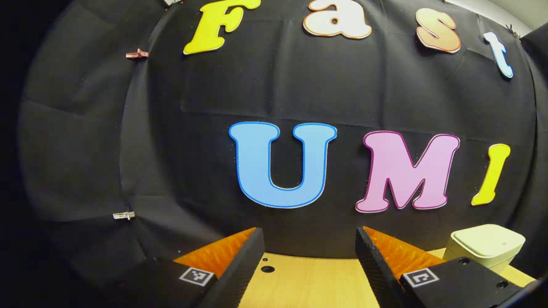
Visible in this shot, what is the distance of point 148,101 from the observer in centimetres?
65.9

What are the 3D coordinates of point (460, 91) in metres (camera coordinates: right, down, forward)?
(0.613, -0.231, 0.406)

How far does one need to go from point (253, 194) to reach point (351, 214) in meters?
0.33

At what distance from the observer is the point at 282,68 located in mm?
560

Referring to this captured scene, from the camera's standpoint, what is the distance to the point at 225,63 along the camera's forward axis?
593mm

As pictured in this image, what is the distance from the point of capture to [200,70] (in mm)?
610

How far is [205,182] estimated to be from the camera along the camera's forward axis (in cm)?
65.9

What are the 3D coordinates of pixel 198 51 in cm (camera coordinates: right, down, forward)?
(-29.9, -42.0, 60.8)

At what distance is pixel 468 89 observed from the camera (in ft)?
1.27

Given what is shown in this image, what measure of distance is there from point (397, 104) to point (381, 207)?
37.8 centimetres

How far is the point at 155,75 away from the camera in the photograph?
647mm

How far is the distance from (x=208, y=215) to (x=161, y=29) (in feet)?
3.10

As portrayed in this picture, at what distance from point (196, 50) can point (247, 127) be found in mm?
406

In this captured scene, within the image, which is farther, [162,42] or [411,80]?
[162,42]

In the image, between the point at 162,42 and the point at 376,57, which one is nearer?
the point at 376,57

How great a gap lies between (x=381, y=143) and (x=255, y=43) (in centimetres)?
55.2

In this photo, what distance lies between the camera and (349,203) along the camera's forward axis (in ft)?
1.92

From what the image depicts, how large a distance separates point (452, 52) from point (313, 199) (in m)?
0.78

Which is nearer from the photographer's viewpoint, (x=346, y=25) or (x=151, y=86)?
(x=346, y=25)

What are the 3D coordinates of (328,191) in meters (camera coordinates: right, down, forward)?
(0.165, 0.134, 0.589)

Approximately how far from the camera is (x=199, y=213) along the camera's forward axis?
70.0 centimetres
